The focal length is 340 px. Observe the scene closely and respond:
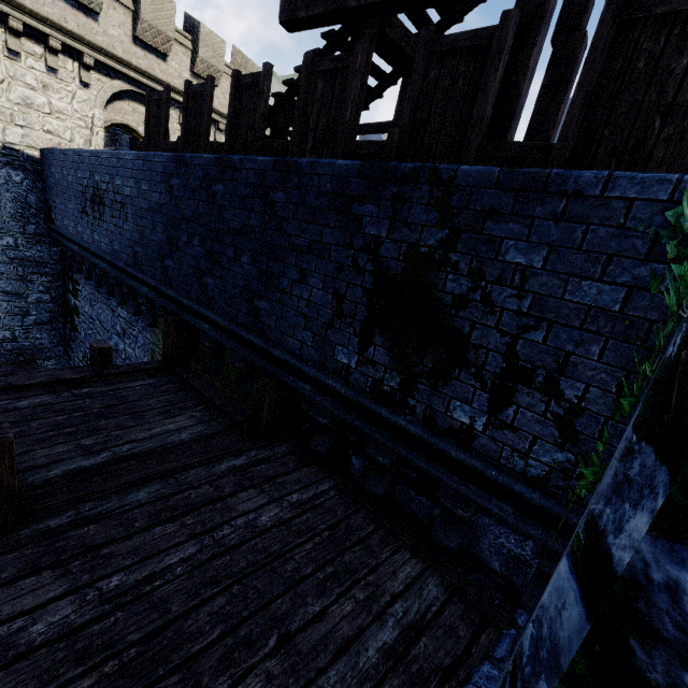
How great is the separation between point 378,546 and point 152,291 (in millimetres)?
6946

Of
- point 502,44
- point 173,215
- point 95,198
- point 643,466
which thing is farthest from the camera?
point 95,198

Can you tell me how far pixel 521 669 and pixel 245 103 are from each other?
8.02 meters

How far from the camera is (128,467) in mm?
4223

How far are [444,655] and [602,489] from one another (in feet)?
9.01

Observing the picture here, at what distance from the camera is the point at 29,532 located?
3.13 meters

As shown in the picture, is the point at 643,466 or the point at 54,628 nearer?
the point at 643,466

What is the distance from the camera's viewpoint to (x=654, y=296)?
2322mm

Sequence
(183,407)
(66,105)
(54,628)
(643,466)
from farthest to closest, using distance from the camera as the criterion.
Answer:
(66,105), (183,407), (54,628), (643,466)

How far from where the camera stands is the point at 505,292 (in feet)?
9.55

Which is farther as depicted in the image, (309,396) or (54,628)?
(309,396)

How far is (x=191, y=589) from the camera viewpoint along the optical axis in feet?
9.71

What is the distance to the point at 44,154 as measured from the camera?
1197 cm

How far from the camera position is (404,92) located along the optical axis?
21.3ft

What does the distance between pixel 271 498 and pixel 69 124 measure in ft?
53.0

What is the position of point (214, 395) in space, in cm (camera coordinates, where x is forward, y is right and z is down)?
(617, -232, 92)

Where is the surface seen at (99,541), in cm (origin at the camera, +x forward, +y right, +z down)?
(319, -227, 183)

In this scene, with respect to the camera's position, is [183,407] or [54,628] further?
[183,407]

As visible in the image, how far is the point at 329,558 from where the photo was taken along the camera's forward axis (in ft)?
11.6

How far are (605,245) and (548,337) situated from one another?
745mm

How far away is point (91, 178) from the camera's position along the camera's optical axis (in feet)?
30.0

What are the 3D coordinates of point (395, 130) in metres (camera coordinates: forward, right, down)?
(4.40, 0.65, -2.73)

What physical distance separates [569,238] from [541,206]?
13.0 inches
